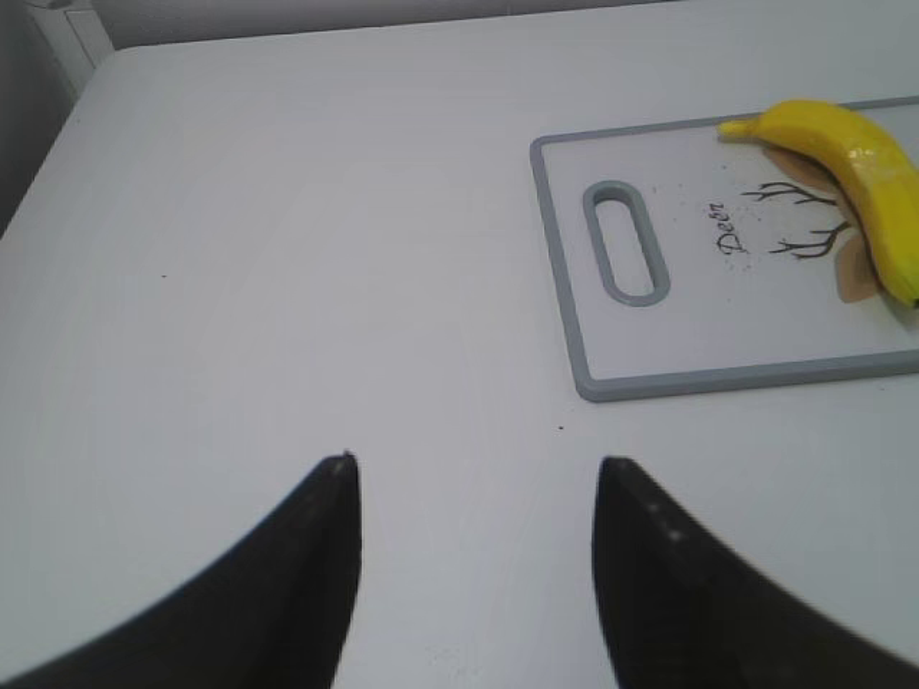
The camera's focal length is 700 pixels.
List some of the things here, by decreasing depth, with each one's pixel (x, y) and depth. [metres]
- yellow banana: [880, 181], 0.426 m
- white cutting board: [735, 313], 0.411 m

